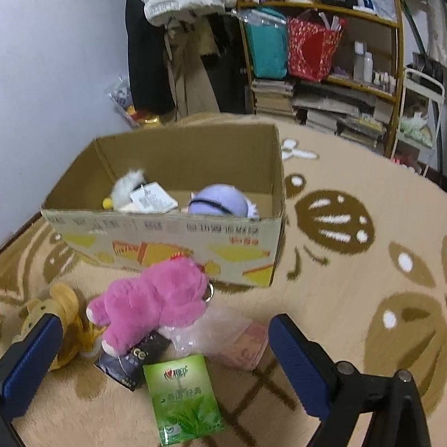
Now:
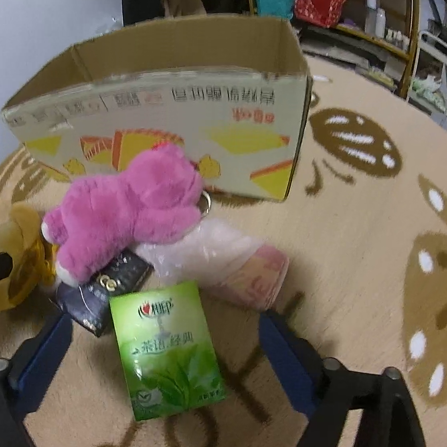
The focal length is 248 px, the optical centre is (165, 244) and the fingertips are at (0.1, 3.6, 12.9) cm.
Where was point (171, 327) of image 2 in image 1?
[186, 384]
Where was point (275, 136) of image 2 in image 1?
[259, 251]
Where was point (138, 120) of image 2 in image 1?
[160, 237]
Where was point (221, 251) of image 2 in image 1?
[220, 332]
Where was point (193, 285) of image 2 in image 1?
[201, 356]
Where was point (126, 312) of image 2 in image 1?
[156, 376]
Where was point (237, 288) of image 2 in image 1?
[231, 356]
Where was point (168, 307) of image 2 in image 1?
[184, 372]
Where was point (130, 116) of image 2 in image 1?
[154, 234]
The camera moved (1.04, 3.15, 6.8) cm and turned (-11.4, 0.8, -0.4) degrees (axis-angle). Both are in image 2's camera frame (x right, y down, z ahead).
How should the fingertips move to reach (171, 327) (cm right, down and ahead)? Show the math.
In image 1: (186, 384)
Lens distortion: too large to triangulate
Estimated depth ≈ 12.8 cm
Right of the camera = (x − centre x) × depth / focal length = (171 − 165) × 12.8 / 248 = 0.3 cm
Down from the camera = (y − centre y) × depth / focal length = (327 − 244) × 12.8 / 248 = 4.3 cm
From the fingertips = (right, down, depth) − fingertips = (0.3, 4.3, 12.8) − (0.1, 3.6, 12.9) = (0.2, 0.7, -0.1) cm
Between the fingers? yes
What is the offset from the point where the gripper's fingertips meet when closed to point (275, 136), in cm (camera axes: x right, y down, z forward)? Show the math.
In image 1: (259, 251)
Lens distortion: too large to triangulate
Estimated depth ≈ 12.6 cm
Right of the camera ≈ 6.5 cm
Down from the camera ≈ -6.4 cm
From the fingertips = (right, down, depth) − fingertips = (6.5, -6.4, 12.6) − (0.1, 3.6, 12.9) = (6.4, -10.0, -0.3) cm
Between the fingers? no
